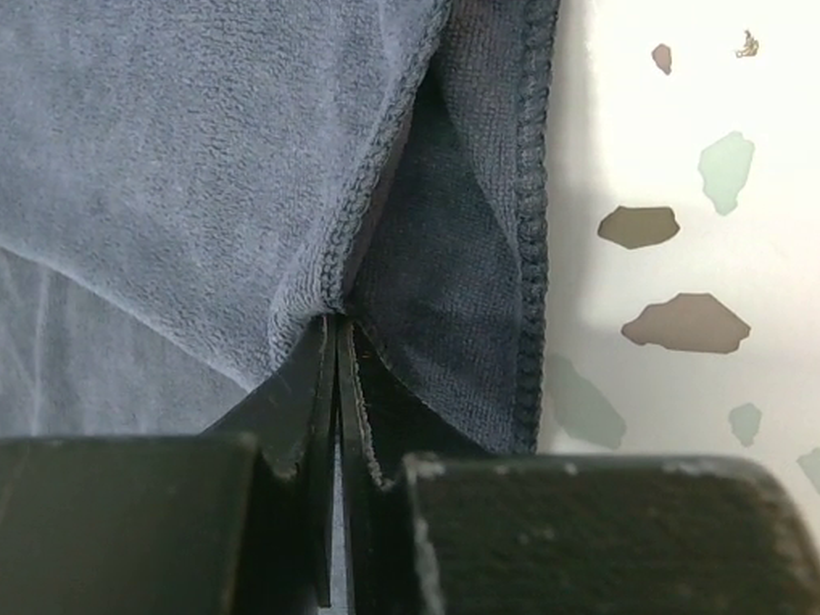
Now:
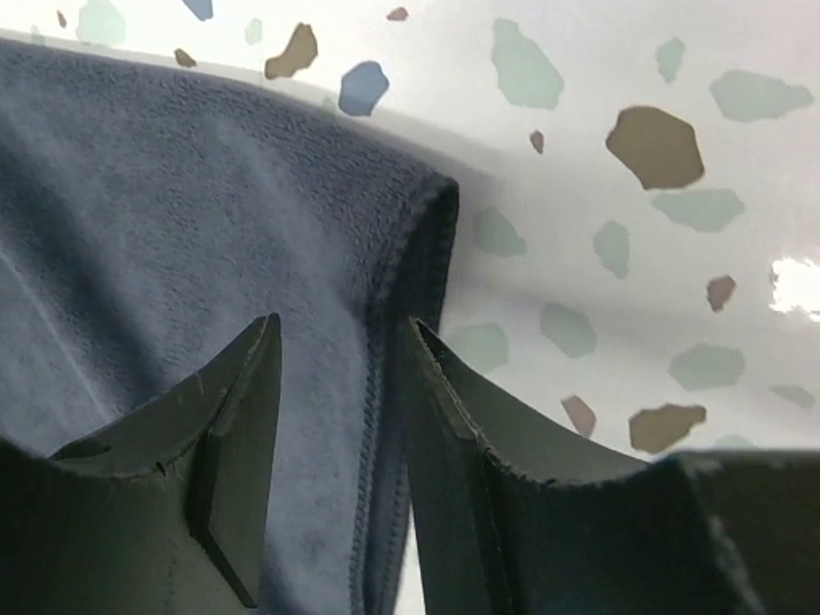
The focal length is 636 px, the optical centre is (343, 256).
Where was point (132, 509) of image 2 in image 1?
on the gripper
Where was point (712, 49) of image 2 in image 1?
[795, 421]
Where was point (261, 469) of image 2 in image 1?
on the gripper
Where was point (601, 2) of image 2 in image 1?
[661, 355]
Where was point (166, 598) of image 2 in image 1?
on the gripper
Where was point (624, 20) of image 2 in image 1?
[688, 376]
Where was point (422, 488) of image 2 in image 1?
on the gripper
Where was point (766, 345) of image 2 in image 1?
out of view
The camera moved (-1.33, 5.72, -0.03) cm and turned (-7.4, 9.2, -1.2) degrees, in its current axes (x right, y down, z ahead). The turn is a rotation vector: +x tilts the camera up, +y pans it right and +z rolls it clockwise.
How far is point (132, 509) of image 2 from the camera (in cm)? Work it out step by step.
Match in image 1: it moves with the camera, so can't triangulate
Estimated depth ~ 4.7 cm
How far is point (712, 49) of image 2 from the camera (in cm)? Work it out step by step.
Match in image 1: (795, 421)
Lens distortion: small
Corrected for the turn = (795, 421) rotated by (7.4, -9.2, 1.2) degrees = (645, 332)
Shift in y = 332 - 49 = 283 px
Pixels from centre = 332 - 256 = 76 px
Depth = (focal length * move down - pixels from centre * move ahead) / shift = (636 * 5.72 - 76 * (-0.03)) / 283 = (3637.92 - (-2.28)) / 283 = 3640.2 / 283 = 12.9 cm
